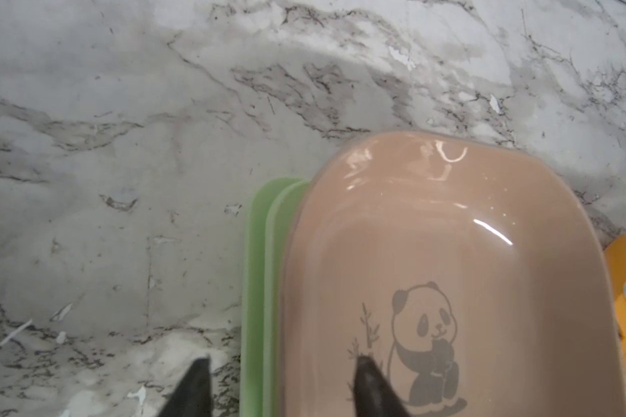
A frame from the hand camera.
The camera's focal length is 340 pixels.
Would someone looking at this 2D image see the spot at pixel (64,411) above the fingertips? nope
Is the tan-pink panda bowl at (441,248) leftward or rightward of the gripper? right
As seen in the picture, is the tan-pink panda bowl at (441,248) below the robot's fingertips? nope
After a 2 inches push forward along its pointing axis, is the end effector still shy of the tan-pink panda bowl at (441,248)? yep
